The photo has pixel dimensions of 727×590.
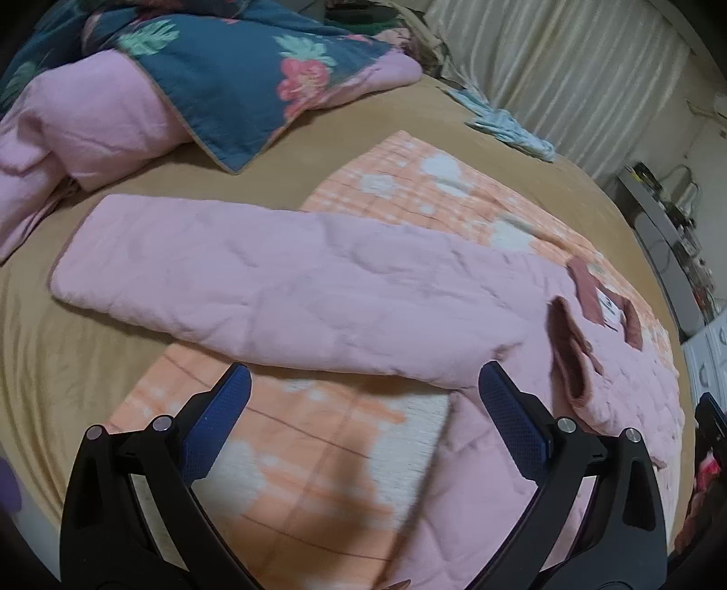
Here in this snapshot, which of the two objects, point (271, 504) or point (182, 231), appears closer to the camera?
point (271, 504)

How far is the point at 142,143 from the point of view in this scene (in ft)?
0.856

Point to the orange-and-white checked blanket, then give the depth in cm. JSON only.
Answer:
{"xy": [318, 454], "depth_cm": 17.6}

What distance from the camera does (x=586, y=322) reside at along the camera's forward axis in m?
0.249

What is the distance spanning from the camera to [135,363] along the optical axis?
0.174 metres

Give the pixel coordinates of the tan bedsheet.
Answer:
(73,363)

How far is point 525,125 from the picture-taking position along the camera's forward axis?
6.277 ft

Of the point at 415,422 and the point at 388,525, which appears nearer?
the point at 388,525

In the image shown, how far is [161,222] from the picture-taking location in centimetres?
22.4

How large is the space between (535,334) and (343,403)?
216mm

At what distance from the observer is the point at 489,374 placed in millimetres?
101

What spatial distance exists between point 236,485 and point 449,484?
0.484 ft

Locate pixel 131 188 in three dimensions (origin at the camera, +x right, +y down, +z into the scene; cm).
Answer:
(-34.2, -14.9, 28.7)

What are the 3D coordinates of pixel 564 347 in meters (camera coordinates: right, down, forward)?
(0.221, 0.064, 0.245)

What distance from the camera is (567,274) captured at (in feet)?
1.178

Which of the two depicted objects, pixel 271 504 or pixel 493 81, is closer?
pixel 271 504

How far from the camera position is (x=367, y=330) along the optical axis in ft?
0.669

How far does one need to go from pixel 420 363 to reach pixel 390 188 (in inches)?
11.50

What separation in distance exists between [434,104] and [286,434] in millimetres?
1073
